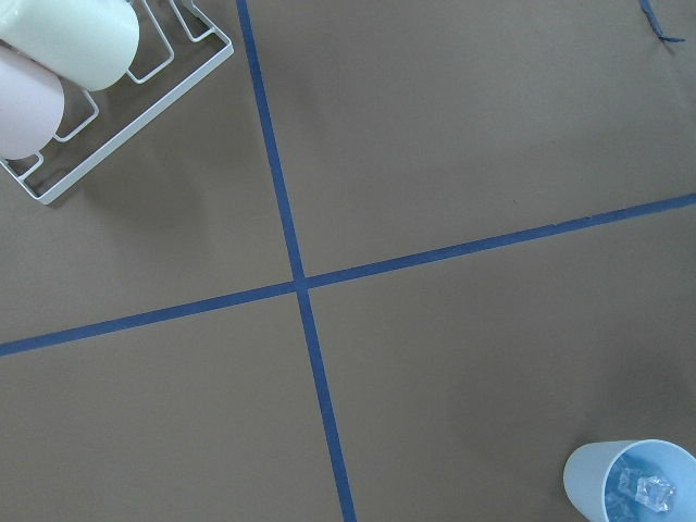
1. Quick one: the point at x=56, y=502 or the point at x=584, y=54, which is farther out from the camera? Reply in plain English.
Of the pair the point at x=584, y=54 and the point at x=56, y=502, the one farther out is the point at x=584, y=54.
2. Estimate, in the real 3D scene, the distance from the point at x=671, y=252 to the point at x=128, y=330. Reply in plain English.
The distance of the point at x=671, y=252 from the point at x=128, y=330 is about 0.481 m.
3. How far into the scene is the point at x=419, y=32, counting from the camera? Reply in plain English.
Along the camera's viewing axis, the point at x=419, y=32 is 0.498 m out.
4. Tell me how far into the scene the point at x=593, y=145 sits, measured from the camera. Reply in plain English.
The point at x=593, y=145 appears at a camera distance of 0.475 m.
